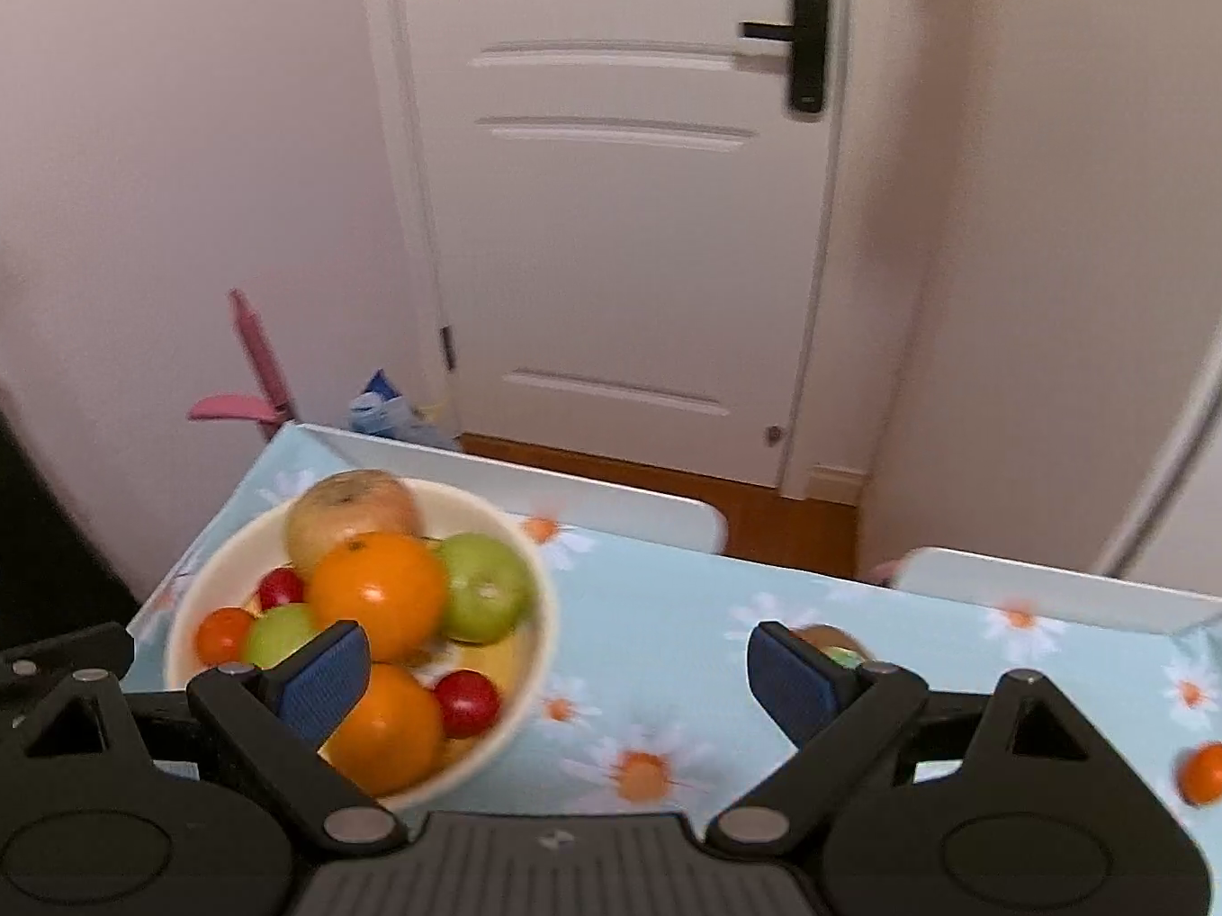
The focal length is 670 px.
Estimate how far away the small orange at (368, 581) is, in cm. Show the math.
True size ≈ 5.6 cm
Opposite edges: (325, 555), (439, 625)
Size in pixels = √((439 - 325)² + (625 - 555)²) = 134 px
Depth = focal length · true size / size in pixels = 670 · 5.6 / 134 = 28.0 cm
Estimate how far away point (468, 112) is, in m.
1.10
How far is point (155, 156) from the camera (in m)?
0.69
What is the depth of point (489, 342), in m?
1.44
